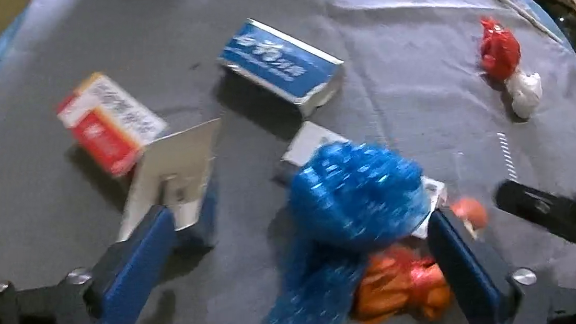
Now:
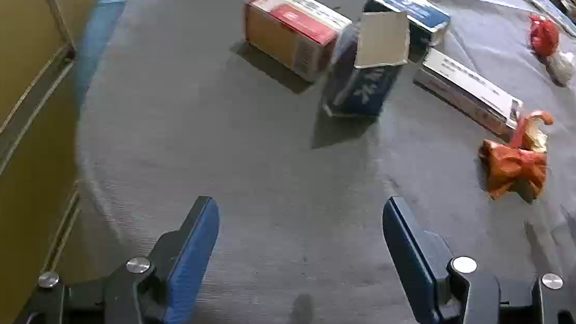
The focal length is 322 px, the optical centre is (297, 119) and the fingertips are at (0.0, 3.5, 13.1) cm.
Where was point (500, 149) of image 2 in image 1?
[375, 282]
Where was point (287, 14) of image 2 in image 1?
[89, 129]
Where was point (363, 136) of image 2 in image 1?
[195, 270]
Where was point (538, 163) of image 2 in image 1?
[437, 287]
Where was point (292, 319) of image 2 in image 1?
out of view
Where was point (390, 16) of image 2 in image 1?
[184, 137]
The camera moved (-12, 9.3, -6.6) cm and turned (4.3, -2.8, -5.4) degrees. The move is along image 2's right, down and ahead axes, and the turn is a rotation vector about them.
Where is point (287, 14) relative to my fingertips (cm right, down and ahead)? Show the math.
Same point in image 1: (89, 129)
Lens distortion: too large to triangulate
Estimated depth ≈ 25.4 cm
Right of the camera ≈ -0.9 cm
Down from the camera ≈ -8.7 cm
From the fingertips = (right, down, depth) - fingertips = (-0.9, -8.7, 25.4) - (0.0, 3.5, 13.1) = (-0.9, -12.2, 12.3) cm
Would closing now pinch that exact spot? no
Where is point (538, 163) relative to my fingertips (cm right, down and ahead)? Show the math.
Same point in image 1: (437, 287)
Lens distortion: too large to triangulate
Estimated depth ≈ 22.2 cm
Right of the camera ≈ 21.2 cm
Down from the camera ≈ 3.8 cm
From the fingertips = (right, down, depth) - fingertips = (21.2, 3.8, 22.2) - (0.0, 3.5, 13.1) = (21.2, 0.3, 9.1) cm
Would closing now pinch that exact spot? no
